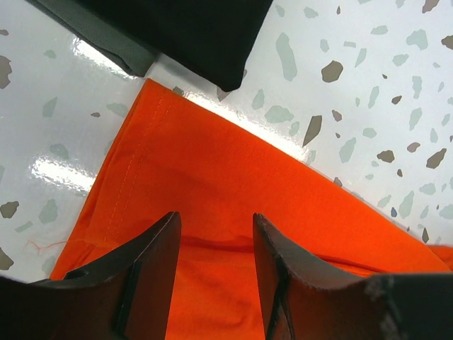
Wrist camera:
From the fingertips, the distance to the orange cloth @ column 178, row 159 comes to 5 cm.
